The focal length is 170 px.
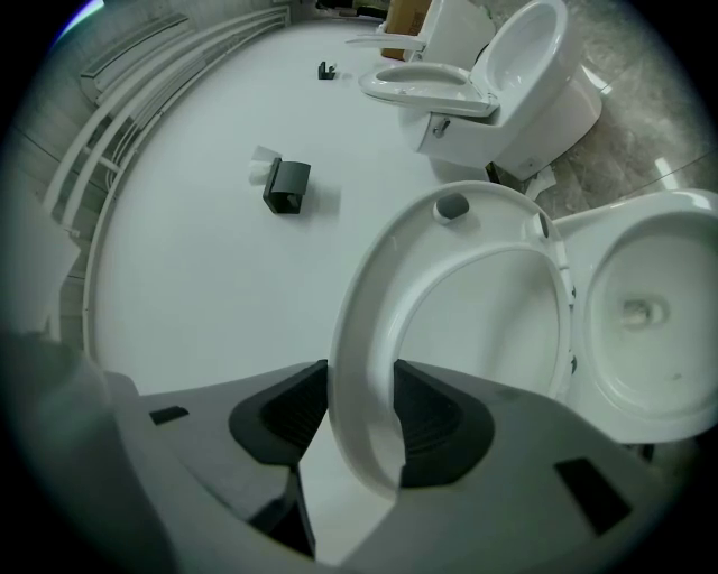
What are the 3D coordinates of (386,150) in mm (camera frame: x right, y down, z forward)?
(108, -619, 663)

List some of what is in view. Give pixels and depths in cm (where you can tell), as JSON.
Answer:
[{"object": "black fixture", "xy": [288, 185], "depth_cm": 48.6}, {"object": "bowl", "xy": [645, 325]}]

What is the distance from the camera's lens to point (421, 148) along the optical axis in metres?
0.507

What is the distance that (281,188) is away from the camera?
480 millimetres

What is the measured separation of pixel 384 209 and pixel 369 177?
0.160 meters

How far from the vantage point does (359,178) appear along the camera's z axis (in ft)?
2.057

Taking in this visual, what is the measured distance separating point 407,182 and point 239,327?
0.879 metres

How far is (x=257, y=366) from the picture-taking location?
0.498m

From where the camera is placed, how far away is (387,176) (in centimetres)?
64.4

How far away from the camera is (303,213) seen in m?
0.583

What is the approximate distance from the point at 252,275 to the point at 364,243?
0.414 meters

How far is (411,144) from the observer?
52.4 centimetres

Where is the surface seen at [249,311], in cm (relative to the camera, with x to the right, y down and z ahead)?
(-39.6, 9.7, 51.9)

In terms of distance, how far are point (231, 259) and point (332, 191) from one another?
466 millimetres

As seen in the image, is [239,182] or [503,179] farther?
[503,179]

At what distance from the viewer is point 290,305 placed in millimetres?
540

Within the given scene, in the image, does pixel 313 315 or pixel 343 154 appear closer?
pixel 313 315

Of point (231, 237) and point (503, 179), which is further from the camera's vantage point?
point (503, 179)
